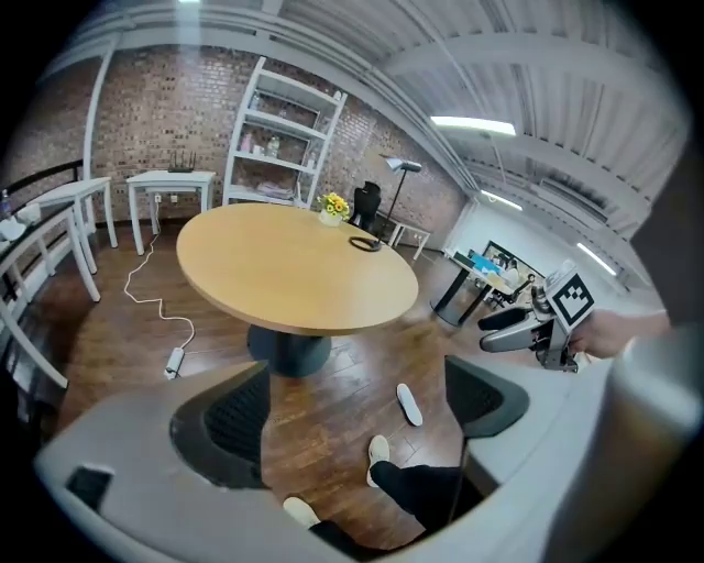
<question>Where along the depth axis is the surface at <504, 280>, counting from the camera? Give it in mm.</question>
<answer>Estimated at 1676 mm.</answer>
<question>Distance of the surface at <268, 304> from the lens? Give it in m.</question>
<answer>Looks like 0.338 m.</answer>
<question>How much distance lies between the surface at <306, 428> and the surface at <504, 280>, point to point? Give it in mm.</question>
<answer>Roughly 2488 mm.</answer>
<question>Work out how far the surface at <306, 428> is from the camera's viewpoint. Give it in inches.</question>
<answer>26.9 in or so.</answer>
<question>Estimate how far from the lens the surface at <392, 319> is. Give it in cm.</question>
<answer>I'd estimate 44.8 cm.</answer>
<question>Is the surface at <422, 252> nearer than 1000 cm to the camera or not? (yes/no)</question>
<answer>Yes.</answer>
